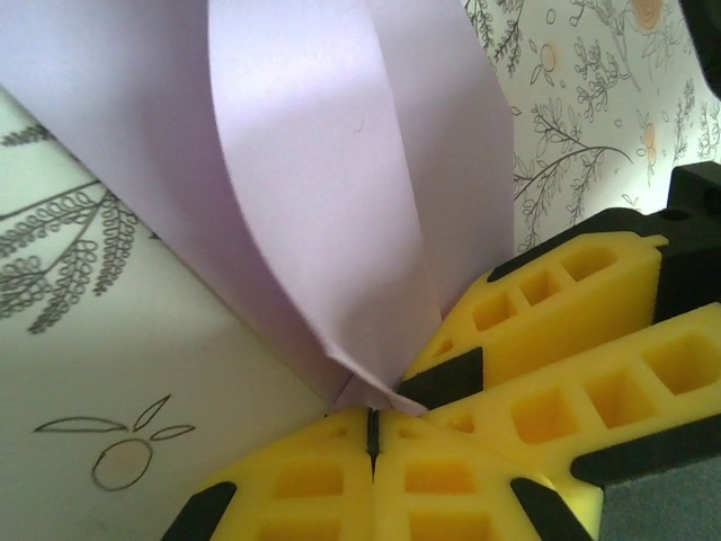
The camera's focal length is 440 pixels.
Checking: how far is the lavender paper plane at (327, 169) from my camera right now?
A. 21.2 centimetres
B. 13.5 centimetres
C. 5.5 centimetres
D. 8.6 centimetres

D.

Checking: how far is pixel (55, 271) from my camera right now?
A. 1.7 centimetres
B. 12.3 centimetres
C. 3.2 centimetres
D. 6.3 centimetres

D.

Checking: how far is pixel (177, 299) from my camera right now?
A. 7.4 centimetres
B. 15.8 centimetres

A.

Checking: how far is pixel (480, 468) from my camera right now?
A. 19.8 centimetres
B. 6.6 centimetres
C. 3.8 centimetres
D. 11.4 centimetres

B.

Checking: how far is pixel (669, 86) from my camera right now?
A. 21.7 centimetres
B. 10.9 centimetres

A.

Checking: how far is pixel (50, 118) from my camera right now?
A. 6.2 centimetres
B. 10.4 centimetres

A.

